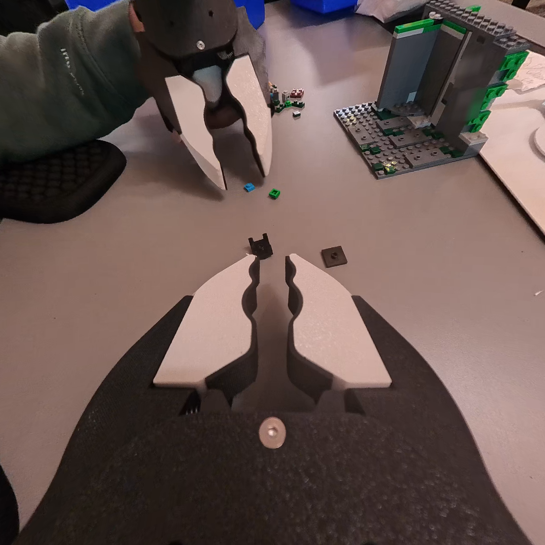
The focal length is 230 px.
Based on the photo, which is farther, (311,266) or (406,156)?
(406,156)

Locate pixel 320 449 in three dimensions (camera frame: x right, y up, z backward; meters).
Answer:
(0.010, -0.036, -0.047)

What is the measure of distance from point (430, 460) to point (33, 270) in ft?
1.015

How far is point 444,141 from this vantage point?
0.228m

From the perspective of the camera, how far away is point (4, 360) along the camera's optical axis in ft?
0.568

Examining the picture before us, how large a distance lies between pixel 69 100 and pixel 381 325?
13.97 inches

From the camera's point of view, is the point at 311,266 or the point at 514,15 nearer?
the point at 311,266

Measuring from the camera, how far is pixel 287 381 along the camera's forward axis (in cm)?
14.3

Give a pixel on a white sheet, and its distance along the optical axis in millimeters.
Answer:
(519, 165), 201 millimeters

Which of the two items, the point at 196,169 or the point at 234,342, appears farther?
the point at 196,169

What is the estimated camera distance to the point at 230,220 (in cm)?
21.6

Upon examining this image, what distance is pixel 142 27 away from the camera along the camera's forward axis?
0.197 meters

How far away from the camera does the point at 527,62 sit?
0.892 ft

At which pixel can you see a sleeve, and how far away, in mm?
(59, 76), 226 mm

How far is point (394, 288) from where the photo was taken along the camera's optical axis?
16.4 centimetres

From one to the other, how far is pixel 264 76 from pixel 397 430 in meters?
0.253

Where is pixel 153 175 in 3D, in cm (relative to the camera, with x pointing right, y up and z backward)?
(-13.8, 11.2, -26.5)

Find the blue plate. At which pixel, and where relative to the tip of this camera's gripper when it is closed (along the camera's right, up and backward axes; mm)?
(249, 187), offset (-23, 77, -86)

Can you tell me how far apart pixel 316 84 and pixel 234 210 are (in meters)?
0.251

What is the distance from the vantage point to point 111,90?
0.780 feet

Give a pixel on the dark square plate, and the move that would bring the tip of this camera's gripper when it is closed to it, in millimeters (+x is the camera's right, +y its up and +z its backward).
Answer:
(333, 256), offset (48, 4, -35)
